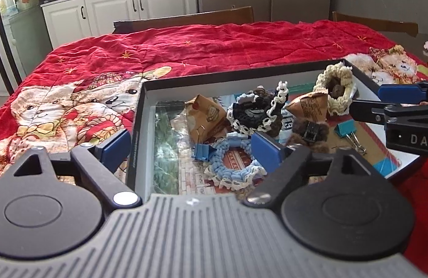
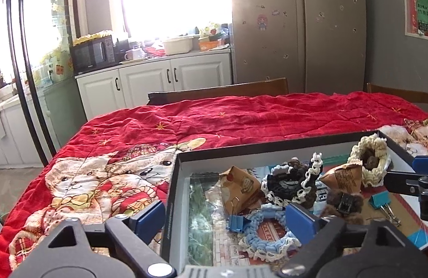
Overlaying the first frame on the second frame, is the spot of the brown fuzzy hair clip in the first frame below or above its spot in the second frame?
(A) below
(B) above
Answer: (B)
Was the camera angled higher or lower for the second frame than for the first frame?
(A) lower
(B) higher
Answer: (B)
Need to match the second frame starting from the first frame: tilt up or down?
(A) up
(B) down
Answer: (A)
